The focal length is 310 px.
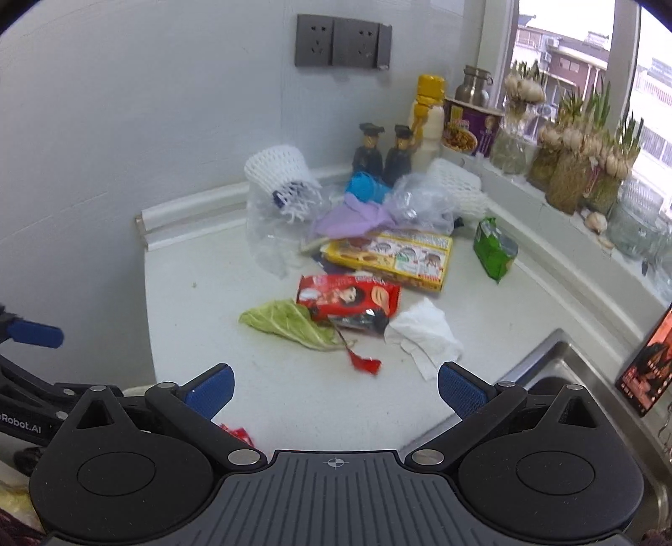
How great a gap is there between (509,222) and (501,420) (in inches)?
19.85

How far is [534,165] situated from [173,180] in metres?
0.60

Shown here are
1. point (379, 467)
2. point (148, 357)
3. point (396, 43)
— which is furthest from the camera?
point (148, 357)

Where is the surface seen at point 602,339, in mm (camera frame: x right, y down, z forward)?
(410, 74, 353)

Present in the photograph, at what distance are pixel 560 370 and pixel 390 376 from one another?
0.834ft

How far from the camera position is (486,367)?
32.6 cm

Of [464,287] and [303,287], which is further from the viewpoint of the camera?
[464,287]

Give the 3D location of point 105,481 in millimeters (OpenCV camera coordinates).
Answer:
(-44, 36, 39)

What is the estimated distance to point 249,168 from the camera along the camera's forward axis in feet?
1.35

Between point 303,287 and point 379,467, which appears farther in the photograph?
point 303,287

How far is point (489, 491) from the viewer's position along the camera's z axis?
0.140ft

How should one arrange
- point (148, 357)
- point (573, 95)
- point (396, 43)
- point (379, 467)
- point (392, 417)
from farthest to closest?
point (148, 357) → point (396, 43) → point (573, 95) → point (392, 417) → point (379, 467)

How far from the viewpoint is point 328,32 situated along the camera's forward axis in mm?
357

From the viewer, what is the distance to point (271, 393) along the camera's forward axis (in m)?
0.29

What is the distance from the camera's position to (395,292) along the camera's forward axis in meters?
0.34

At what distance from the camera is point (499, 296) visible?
16.31 inches

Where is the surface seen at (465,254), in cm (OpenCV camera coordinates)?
(20.9, -6.0, 47.9)

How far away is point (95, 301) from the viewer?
44.4 centimetres

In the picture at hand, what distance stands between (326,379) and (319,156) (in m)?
0.39

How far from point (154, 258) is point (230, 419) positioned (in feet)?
0.97

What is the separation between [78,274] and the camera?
0.40 metres

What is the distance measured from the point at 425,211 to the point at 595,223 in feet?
0.97

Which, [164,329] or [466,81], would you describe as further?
[466,81]
